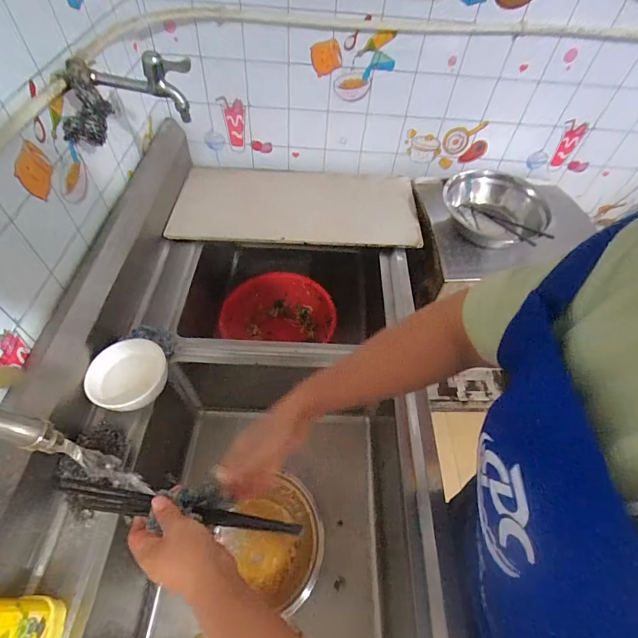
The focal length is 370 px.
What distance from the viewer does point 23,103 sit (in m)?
0.491

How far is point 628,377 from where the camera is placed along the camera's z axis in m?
0.222

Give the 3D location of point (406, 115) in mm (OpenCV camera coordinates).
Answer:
(217, -507, 925)

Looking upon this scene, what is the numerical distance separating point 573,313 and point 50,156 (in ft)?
2.239

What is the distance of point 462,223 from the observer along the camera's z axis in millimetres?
873

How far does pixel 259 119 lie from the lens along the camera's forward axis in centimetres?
95.6

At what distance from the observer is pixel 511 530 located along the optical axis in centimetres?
25.2

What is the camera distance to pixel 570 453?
0.240 metres

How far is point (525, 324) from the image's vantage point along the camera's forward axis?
30.1 centimetres

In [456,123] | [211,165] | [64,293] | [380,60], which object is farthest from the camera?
[211,165]

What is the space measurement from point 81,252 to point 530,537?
704 millimetres

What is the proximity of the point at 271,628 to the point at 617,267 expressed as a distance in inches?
14.38

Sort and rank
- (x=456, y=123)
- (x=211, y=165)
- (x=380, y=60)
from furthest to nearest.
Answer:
(x=211, y=165), (x=456, y=123), (x=380, y=60)

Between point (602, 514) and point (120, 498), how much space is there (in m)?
0.412

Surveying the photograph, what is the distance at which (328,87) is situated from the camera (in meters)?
0.884

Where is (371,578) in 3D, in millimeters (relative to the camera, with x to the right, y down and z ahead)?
(95, 475, 681)

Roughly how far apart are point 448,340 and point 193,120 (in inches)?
34.30

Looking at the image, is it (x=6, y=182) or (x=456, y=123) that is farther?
(x=456, y=123)

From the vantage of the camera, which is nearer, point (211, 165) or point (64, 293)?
point (64, 293)

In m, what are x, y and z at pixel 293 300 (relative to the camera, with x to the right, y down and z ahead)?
(-0.069, -0.050, 1.010)

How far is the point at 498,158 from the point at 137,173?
0.891 m

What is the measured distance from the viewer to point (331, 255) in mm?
1201

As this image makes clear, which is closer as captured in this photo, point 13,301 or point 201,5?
point 13,301
